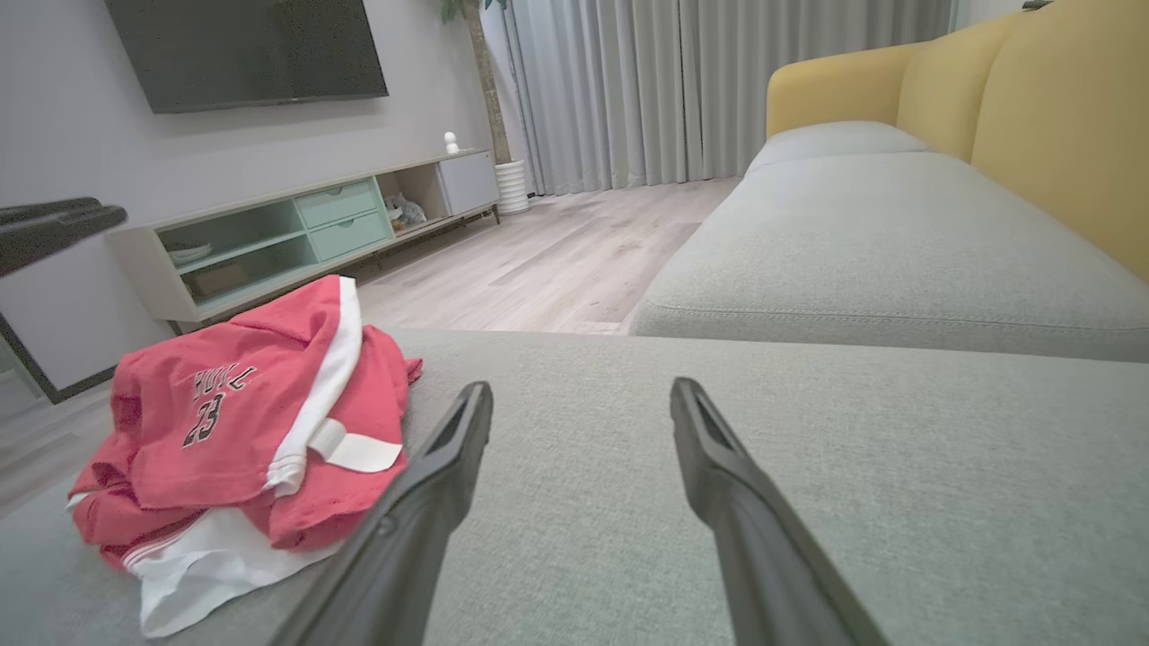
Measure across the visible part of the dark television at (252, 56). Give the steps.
Actual span: about 112.9 cm
Endpoints: (128, 56), (377, 56)
Span in pixels = 377 - 128 = 249 px
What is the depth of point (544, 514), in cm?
22.5
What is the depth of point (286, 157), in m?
2.10
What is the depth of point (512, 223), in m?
2.97
